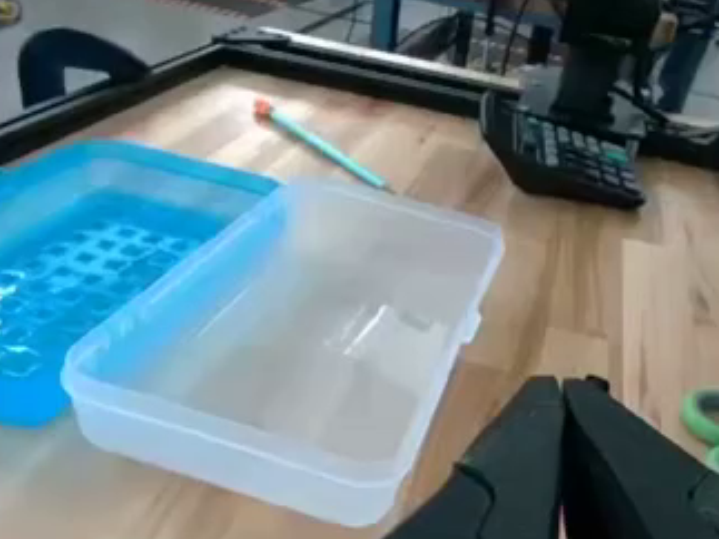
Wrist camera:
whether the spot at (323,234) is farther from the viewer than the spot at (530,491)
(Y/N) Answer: Y
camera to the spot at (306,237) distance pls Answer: about 43.5 cm
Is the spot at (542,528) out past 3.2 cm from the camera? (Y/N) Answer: Y
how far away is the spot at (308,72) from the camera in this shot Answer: about 75.0 cm
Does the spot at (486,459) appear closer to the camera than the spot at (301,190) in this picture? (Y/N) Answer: Y
